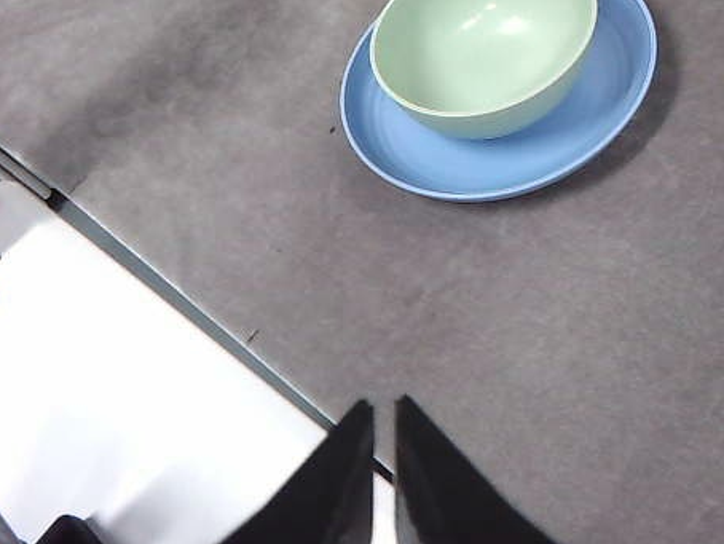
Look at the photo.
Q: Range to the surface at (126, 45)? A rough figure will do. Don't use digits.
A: Sixty-three centimetres.
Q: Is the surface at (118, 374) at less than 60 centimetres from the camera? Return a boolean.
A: True
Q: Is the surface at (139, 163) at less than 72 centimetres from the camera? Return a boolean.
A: True
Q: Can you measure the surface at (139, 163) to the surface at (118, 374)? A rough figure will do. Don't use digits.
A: Seventeen centimetres.
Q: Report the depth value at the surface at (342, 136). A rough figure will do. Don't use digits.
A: Fifty centimetres.
